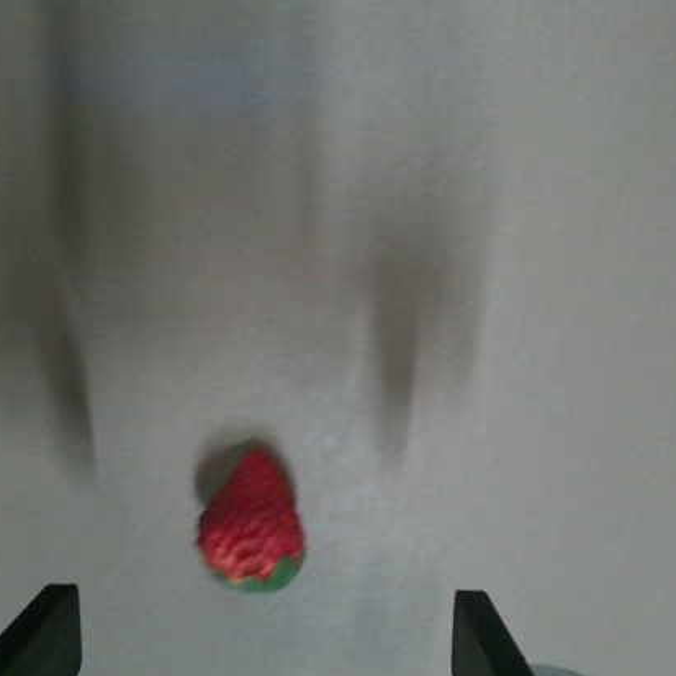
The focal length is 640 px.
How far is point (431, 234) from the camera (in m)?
0.167
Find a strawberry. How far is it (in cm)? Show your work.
Pixel: (249, 531)
Edge pixels: (223, 579), (289, 487)
Size in the image = √((289 - 223)² + (579 - 487)²) = 113 px
Physical size ≈ 3.1 cm
Distance = focal length · physical size / size in the image = 640 · 3.1 / 113 = 17.6 cm
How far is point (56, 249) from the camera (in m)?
0.162
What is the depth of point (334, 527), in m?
0.199
